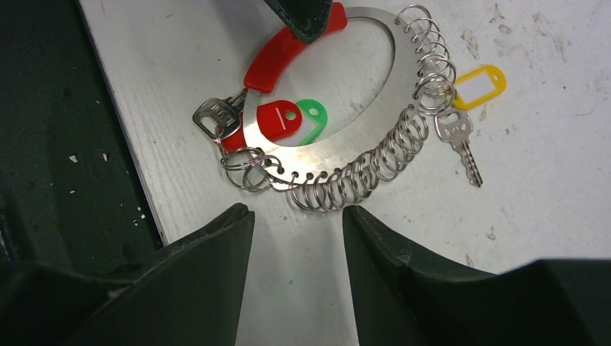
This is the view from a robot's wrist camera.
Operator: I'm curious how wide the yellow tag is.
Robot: Around 0.022 metres
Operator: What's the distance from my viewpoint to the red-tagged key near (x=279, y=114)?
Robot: Around 0.177 metres
